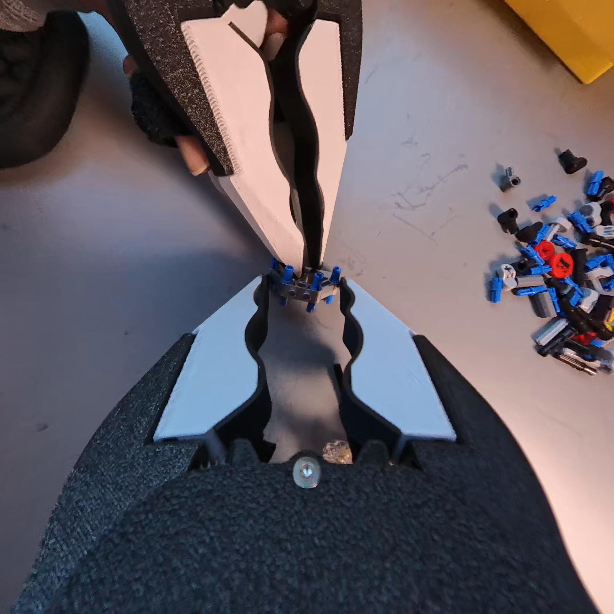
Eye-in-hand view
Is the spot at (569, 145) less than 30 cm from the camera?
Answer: yep
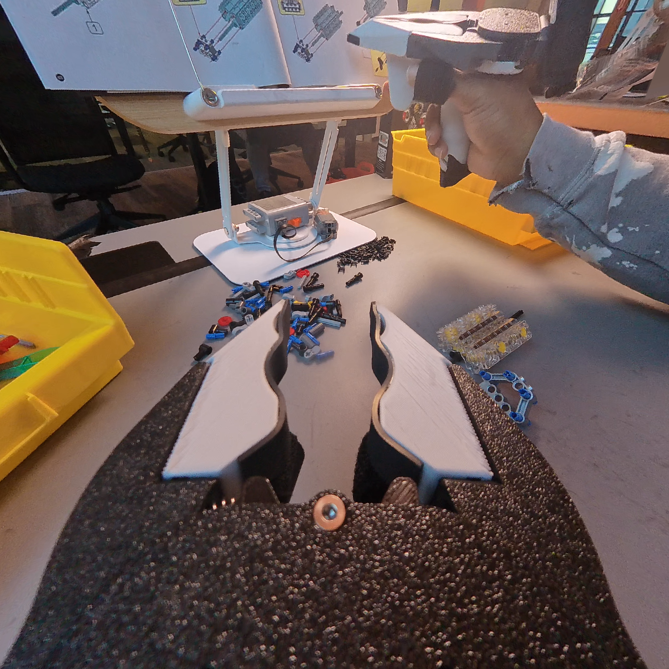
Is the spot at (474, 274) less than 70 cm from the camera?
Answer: yep
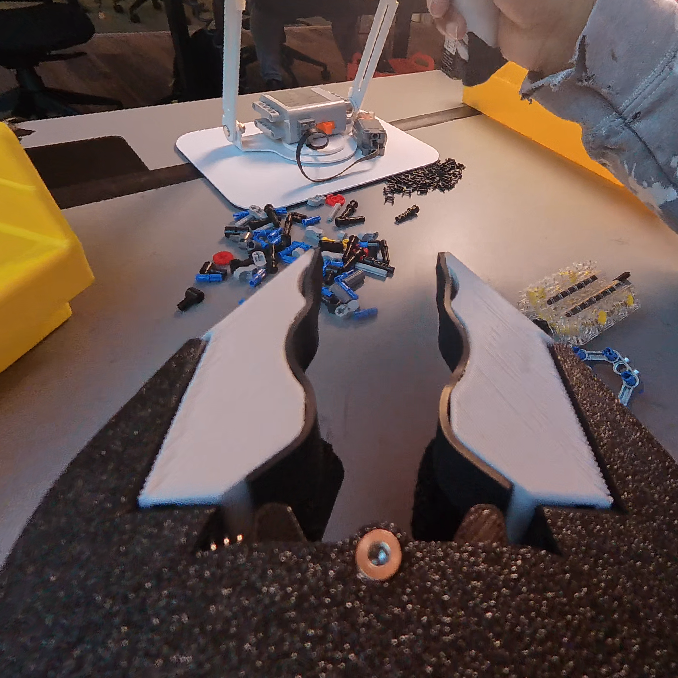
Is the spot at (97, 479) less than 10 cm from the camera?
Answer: yep
